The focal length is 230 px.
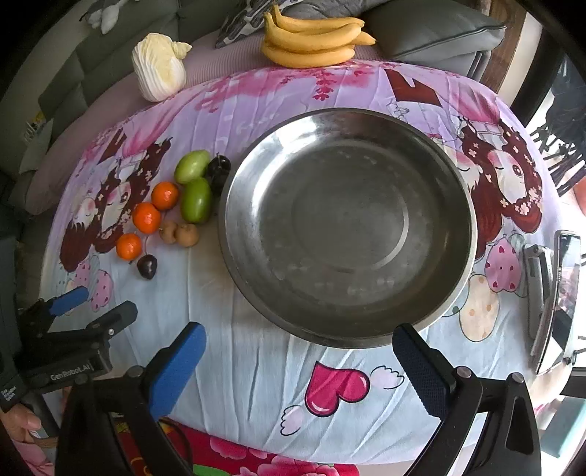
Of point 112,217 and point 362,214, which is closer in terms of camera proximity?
point 362,214

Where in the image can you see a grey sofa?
(432,33)

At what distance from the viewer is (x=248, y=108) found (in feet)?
0.90

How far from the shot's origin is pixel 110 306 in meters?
0.22

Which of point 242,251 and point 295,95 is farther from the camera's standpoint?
point 295,95

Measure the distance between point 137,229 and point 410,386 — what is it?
1.175 feet

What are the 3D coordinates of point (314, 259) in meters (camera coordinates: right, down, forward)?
(0.016, 0.003, 0.199)

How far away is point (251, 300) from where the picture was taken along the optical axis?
166 millimetres

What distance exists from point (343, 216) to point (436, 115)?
0.23 m

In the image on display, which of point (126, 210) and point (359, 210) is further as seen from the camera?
point (126, 210)

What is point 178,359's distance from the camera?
75mm

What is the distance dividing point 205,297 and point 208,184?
0.12 metres

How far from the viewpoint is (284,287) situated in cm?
19.3

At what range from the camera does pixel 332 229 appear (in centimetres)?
20.5

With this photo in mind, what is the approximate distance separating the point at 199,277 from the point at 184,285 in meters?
0.02

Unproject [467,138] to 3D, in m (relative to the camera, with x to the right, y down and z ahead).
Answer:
(0.230, -0.158, 0.207)

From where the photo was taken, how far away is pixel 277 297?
0.596ft

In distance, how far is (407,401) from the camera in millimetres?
148

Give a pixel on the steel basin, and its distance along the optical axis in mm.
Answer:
(348, 227), 203 mm
